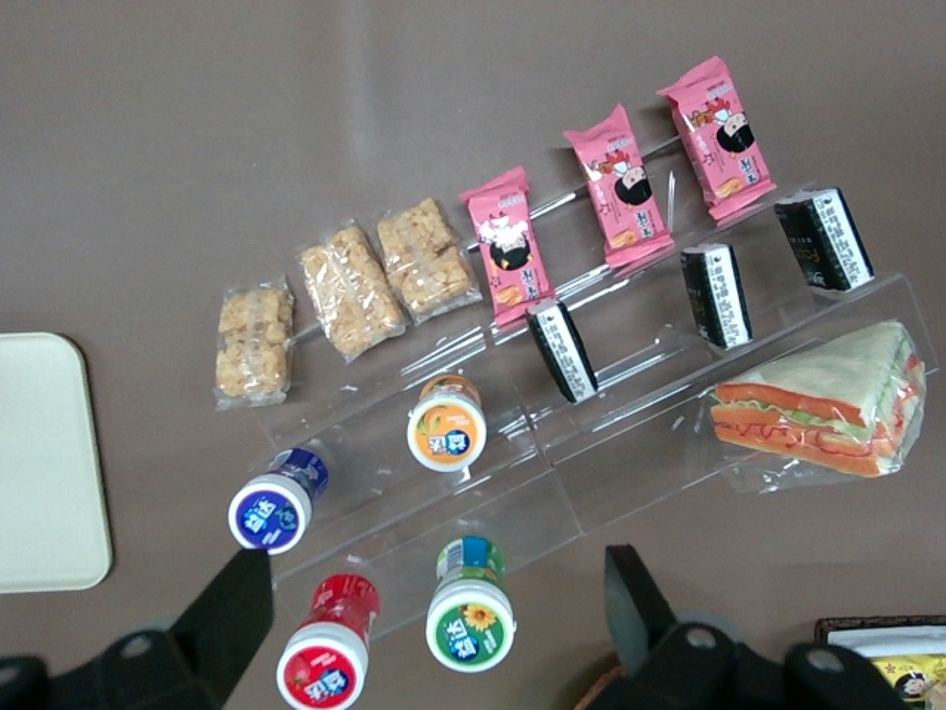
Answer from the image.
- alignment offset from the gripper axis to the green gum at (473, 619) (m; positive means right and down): [0.005, 0.132]
